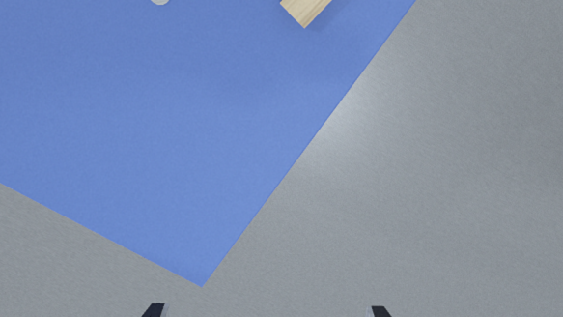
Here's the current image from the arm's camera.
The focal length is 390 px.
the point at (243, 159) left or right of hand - left
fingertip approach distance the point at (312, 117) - 27.8 centimeters
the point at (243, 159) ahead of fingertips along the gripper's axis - 28.0 centimeters
